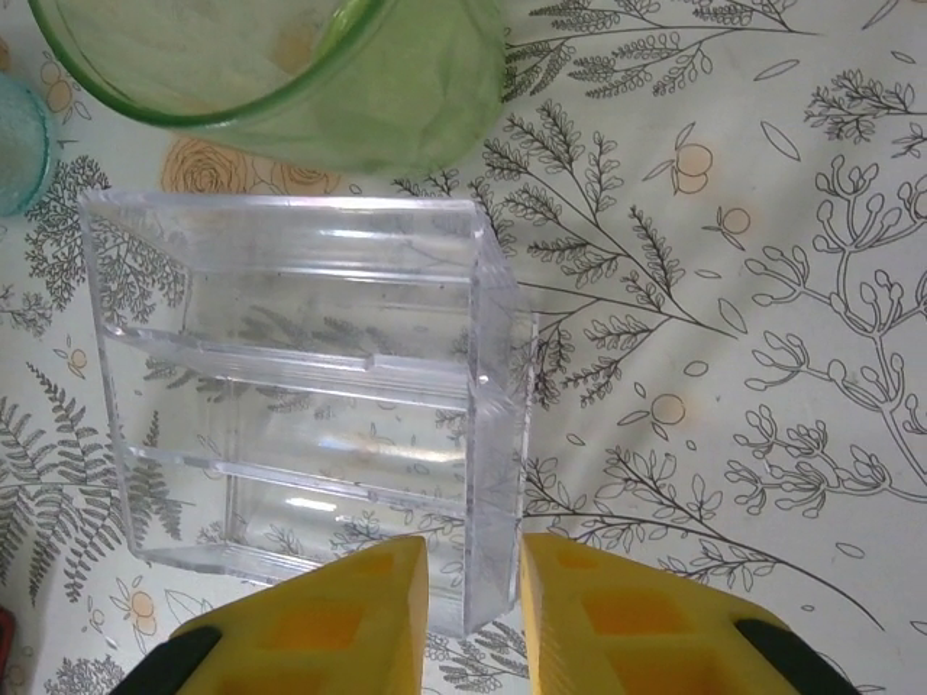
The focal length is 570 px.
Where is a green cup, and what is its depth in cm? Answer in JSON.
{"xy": [352, 86], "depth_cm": 9.4}
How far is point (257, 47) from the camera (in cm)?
17.2
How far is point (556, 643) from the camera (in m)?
0.06
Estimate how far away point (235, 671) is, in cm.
5.6
